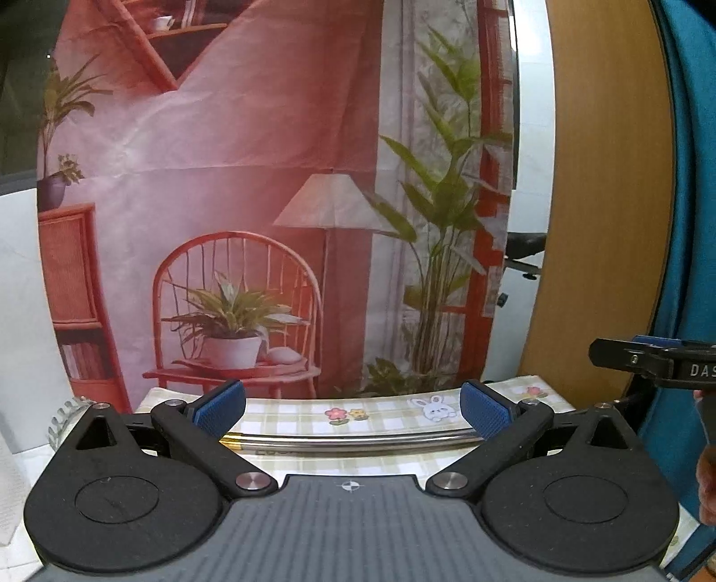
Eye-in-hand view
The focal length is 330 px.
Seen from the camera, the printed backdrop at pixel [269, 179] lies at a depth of 64.1 cm.
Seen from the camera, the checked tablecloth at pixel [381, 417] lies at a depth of 59.6 cm.
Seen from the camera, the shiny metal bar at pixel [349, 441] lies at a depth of 49.3 cm.
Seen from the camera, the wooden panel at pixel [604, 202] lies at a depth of 54.1 cm.
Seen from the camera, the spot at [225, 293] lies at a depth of 69.5 cm.
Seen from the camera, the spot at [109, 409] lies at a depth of 7.9 cm.
